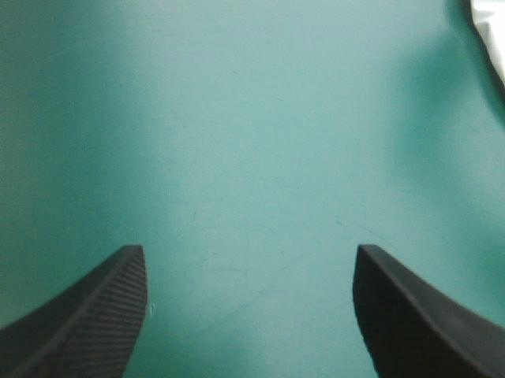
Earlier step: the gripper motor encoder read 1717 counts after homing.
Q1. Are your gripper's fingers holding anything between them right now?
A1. No, there is nothing between the two fingers.

Q2. Please report the left/right offset of the point @ (x=490, y=31) from the gripper.
A2. right 251 millimetres

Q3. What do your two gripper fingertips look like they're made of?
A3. Dark plastic or rubber

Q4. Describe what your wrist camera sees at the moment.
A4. A plain blue-green surface fills most of the view, with a few faint scratches and soft shadows on it. Two dark gripper fingers reach in from the bottom corners. Part of something white with a dark edge shows at the upper right.

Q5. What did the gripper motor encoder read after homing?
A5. 1717 counts

